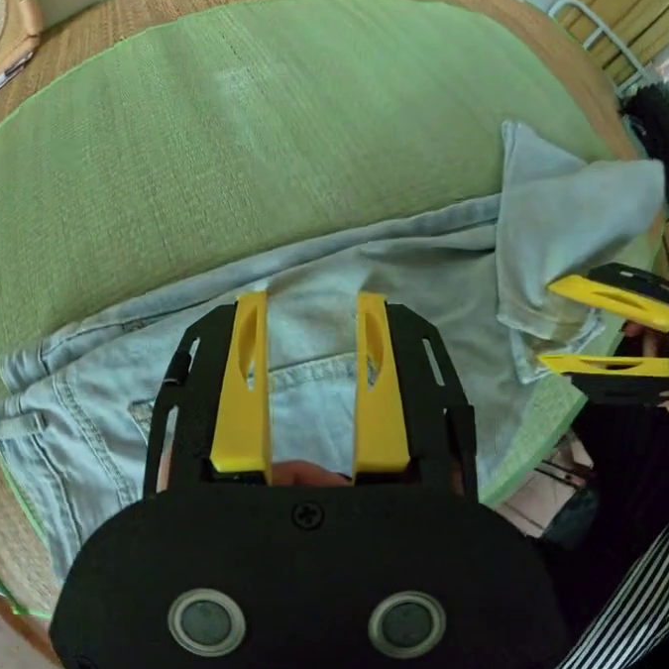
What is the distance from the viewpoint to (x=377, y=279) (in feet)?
0.815

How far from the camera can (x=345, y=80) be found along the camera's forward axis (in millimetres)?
267

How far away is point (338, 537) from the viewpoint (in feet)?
0.157

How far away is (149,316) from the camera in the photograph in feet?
0.708

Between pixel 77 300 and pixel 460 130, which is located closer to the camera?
pixel 77 300

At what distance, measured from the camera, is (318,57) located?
0.876 ft

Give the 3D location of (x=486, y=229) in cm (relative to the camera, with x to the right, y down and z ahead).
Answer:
(18.0, -11.8, 28.5)

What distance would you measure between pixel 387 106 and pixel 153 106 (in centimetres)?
30.3

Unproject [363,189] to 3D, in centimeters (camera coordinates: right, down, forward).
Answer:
(3.3, -15.0, 26.5)

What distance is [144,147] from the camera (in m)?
0.215

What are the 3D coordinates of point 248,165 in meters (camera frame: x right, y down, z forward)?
(-0.086, -0.172, 0.239)

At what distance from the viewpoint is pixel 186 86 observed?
231 mm

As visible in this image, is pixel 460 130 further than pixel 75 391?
Yes

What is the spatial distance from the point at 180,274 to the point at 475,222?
0.326 metres

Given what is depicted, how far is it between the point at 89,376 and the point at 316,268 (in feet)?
0.793

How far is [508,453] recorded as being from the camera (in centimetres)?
29.8

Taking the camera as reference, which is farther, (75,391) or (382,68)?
(382,68)

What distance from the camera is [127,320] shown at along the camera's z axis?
0.209m

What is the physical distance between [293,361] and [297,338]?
1.9 centimetres

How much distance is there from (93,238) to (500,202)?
47.7 centimetres

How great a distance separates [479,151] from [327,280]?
304 millimetres
